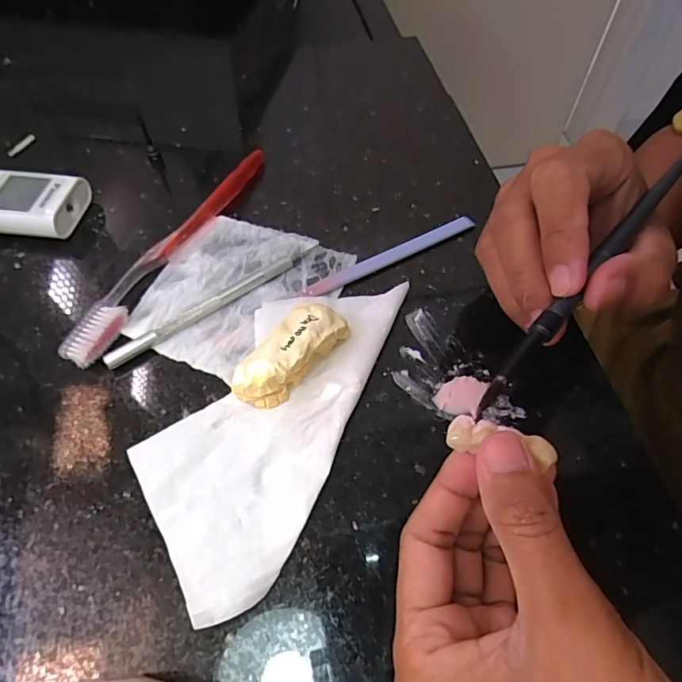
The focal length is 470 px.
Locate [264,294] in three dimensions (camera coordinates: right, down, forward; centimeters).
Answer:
(-4.5, -2.7, 27.3)

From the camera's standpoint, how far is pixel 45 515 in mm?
208

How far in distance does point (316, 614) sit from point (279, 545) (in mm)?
30

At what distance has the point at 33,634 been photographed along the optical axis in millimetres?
183

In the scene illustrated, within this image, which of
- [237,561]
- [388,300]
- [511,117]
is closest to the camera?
[237,561]

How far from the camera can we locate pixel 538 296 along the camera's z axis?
0.182 metres

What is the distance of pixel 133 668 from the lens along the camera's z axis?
0.176m

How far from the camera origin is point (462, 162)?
1.096 feet

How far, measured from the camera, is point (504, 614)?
16.2cm

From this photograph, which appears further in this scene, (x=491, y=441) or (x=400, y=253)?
(x=400, y=253)

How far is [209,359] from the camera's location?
24.7 centimetres

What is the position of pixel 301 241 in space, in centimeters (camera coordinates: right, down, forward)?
(-2.5, -6.3, 29.5)

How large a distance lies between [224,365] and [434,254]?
0.472ft

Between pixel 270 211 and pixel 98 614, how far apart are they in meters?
0.238

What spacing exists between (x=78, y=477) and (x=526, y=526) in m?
0.194

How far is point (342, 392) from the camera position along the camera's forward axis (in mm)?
229

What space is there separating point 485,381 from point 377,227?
12.5 centimetres

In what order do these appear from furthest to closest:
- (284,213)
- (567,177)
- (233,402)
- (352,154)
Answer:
(352,154) → (284,213) → (233,402) → (567,177)

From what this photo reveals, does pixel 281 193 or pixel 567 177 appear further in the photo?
pixel 281 193

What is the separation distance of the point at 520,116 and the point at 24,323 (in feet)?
5.155

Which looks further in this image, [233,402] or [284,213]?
[284,213]

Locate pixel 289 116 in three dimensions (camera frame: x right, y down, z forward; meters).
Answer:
(-0.041, -0.177, 0.367)

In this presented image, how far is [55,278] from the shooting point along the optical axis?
0.283 meters
